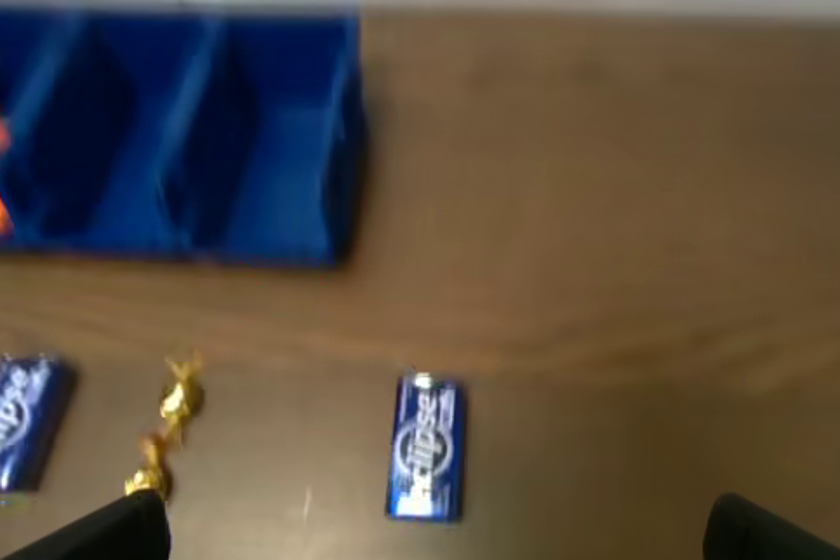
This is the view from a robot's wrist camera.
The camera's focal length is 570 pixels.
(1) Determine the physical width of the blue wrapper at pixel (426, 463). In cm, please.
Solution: Approx. 3.8 cm.
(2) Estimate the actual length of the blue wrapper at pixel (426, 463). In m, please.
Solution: Approx. 0.076 m.
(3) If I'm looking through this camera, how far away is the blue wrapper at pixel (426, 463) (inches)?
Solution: Approx. 12.1 in.
